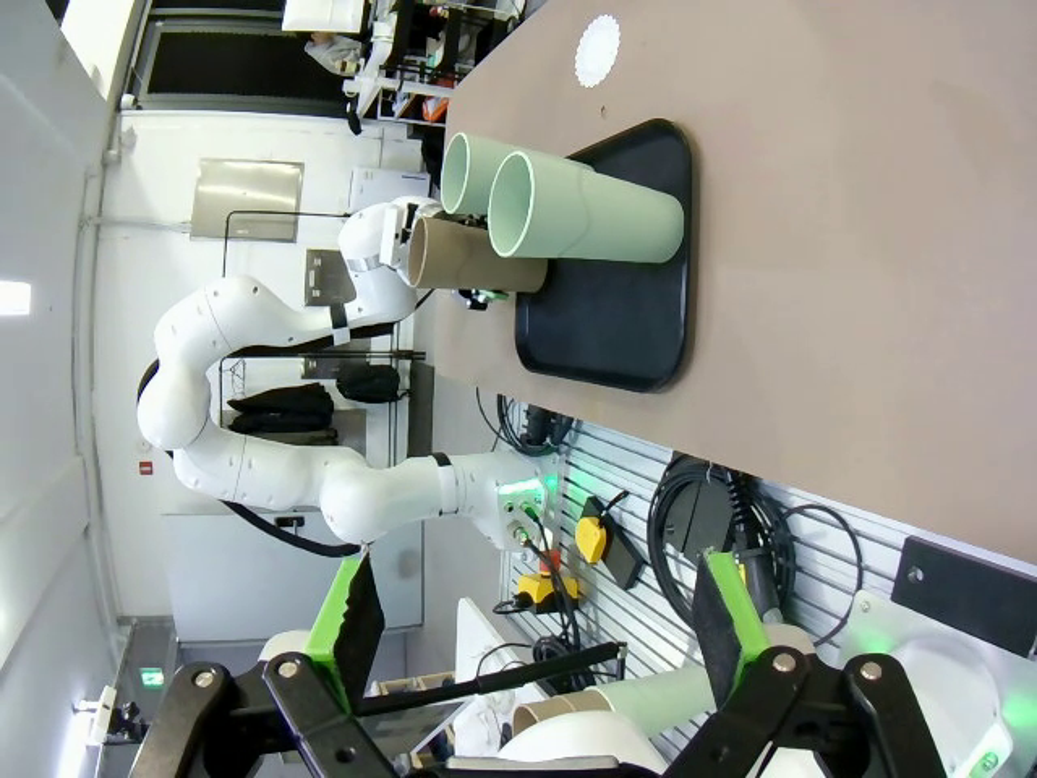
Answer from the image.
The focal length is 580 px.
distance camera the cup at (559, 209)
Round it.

43 centimeters

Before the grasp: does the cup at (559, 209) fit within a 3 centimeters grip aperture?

nope

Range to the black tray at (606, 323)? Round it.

61 centimeters

